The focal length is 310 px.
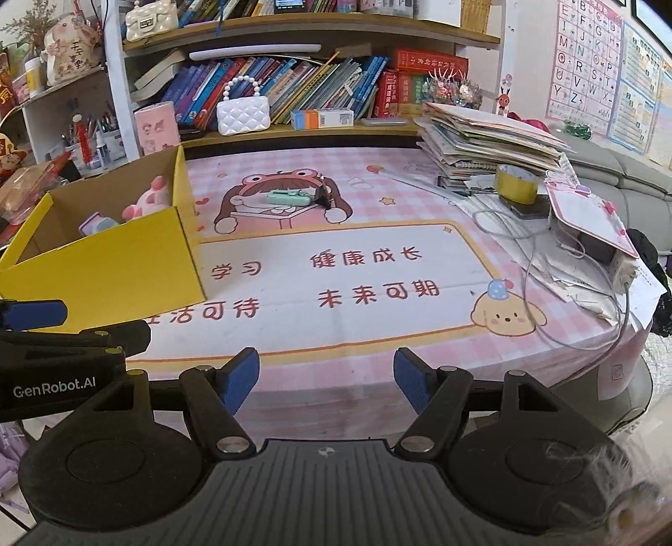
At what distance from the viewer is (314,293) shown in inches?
13.34

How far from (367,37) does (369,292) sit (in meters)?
0.75

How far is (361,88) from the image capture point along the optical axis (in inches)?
27.26

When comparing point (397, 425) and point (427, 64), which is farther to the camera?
point (427, 64)

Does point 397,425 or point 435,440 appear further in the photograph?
point 397,425

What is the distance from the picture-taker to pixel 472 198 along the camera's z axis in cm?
51.2

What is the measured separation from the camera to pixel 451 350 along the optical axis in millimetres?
281

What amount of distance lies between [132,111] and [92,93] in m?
0.44

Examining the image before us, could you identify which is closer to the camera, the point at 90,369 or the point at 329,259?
the point at 90,369

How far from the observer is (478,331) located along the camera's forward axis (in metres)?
0.30

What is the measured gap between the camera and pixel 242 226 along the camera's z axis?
1.448 ft

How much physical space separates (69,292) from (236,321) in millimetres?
188

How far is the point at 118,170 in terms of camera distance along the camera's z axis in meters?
0.37

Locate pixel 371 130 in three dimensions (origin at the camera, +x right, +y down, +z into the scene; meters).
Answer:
(0.116, -0.363, 0.702)

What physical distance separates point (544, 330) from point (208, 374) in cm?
35.0

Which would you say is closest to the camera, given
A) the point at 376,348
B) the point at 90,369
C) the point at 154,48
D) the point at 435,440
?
the point at 435,440

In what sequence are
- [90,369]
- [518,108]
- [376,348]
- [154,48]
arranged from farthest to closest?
[518,108], [154,48], [376,348], [90,369]

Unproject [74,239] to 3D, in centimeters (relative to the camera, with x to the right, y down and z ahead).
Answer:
(-41.2, -6.6, 39.4)

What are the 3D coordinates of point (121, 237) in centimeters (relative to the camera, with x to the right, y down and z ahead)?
(-18.4, -3.7, 24.0)

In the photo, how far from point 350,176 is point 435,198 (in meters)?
0.17

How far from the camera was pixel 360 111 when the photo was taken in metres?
0.73

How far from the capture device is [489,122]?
0.48m

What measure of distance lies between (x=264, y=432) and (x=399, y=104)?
0.85 m
